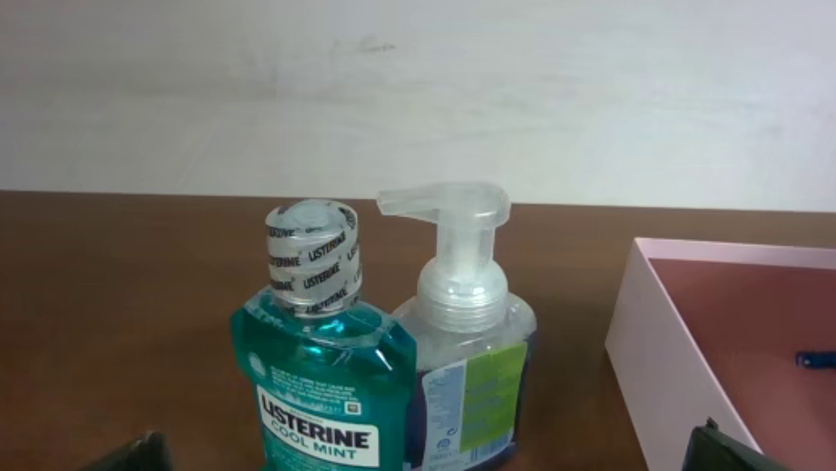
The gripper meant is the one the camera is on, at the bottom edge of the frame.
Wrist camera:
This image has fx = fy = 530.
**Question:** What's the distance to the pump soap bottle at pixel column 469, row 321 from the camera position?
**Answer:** About 9.1 in.

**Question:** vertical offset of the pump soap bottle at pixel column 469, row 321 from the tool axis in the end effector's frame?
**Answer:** Down: 1.9 in.

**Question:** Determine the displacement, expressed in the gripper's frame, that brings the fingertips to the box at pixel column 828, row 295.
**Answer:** Right: 10.8 in, down: 3.9 in and forward: 9.7 in.

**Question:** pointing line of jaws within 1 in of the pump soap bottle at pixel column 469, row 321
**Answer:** No.

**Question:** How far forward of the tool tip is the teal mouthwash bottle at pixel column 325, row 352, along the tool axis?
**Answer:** About 3.3 in.

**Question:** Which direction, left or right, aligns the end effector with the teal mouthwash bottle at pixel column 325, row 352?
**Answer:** Left.

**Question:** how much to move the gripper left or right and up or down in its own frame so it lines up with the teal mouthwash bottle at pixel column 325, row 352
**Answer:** Left: 1.5 in and down: 1.4 in.

